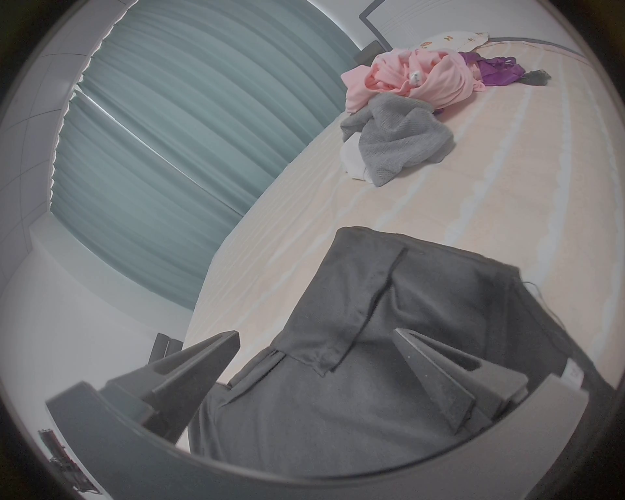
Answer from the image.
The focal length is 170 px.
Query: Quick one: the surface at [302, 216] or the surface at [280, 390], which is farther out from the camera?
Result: the surface at [302, 216]
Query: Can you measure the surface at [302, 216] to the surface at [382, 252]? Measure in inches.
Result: 9.2 inches
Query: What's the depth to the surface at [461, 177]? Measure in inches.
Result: 5.3 inches
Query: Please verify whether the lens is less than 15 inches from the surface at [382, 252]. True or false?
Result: true
